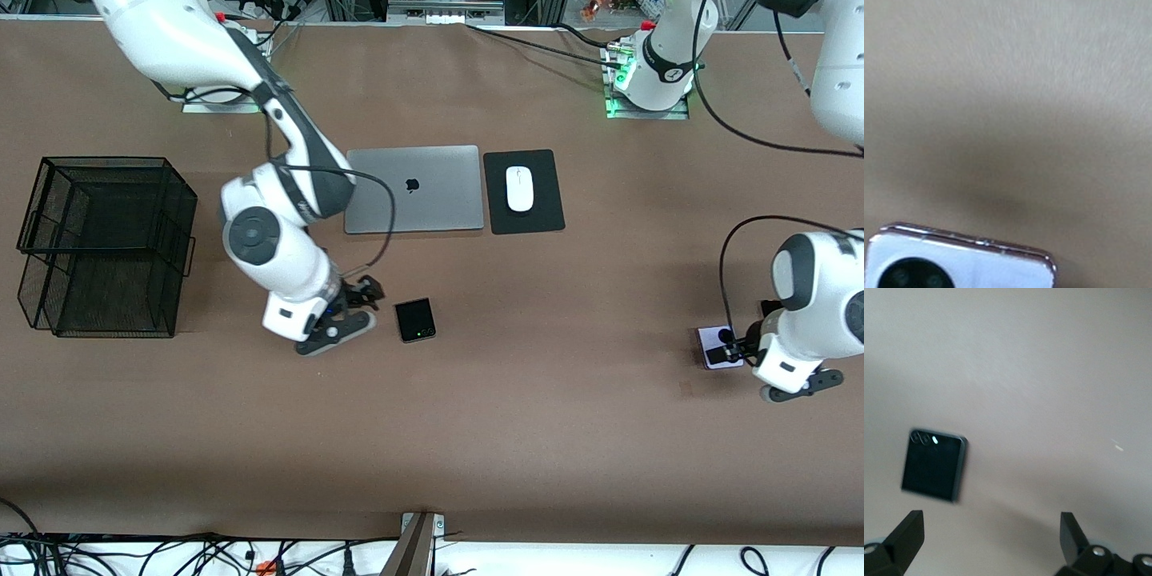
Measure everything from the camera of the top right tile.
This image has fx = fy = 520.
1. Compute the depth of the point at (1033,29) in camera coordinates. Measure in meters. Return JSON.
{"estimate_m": 0.198}
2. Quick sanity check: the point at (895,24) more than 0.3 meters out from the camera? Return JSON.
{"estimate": false}
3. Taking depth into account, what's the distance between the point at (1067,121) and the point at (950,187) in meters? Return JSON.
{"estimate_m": 0.053}
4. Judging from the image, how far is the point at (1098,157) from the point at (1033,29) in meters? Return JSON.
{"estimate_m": 0.055}
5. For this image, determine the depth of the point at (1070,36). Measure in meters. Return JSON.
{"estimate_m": 0.198}
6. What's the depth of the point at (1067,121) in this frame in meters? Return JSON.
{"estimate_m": 0.201}
